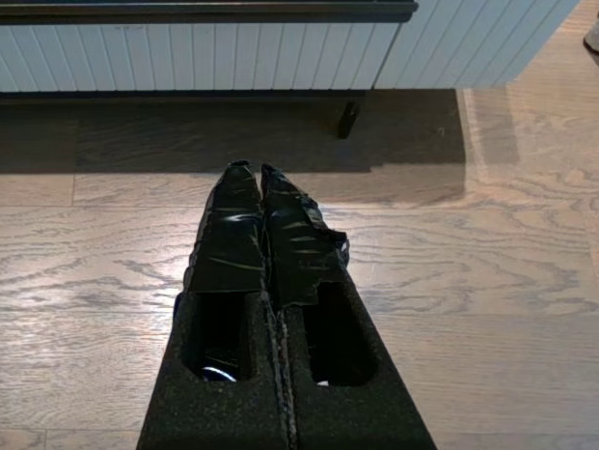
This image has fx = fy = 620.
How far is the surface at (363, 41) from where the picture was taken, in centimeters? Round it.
I'd say 60 cm.

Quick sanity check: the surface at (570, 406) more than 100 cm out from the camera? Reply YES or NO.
NO

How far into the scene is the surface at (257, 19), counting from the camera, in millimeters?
Maybe 538 mm.

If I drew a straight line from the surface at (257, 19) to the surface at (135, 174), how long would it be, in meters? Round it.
Estimated: 0.30 m.

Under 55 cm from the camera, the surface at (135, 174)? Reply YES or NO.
NO

